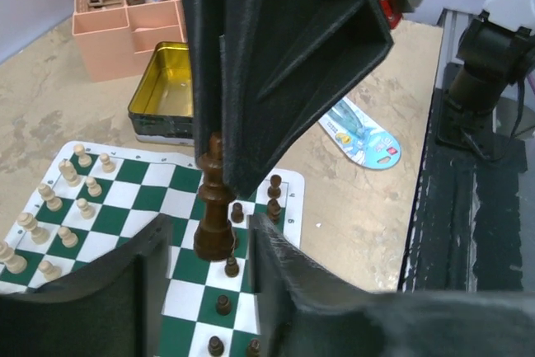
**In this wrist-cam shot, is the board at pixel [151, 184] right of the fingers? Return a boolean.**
False

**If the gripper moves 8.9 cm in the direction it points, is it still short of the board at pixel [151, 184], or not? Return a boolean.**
True

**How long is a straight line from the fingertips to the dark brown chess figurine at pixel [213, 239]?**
7 mm

